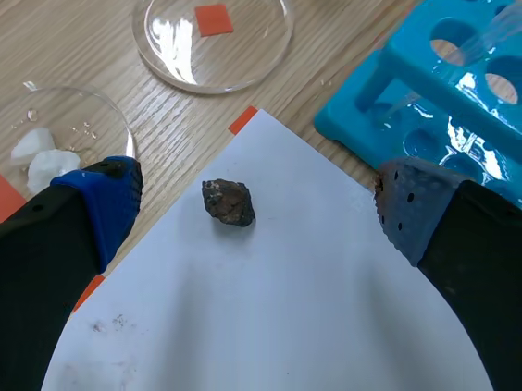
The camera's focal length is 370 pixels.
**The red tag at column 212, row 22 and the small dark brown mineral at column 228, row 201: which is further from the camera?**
The red tag is deeper.

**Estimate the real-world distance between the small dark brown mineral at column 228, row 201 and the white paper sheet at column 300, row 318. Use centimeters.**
Close to 6.4 cm.

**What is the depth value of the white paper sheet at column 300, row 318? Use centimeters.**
16.6 cm.

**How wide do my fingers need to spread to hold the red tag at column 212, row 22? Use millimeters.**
It measures about 20 mm.

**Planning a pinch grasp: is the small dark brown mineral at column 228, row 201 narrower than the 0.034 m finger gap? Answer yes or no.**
yes

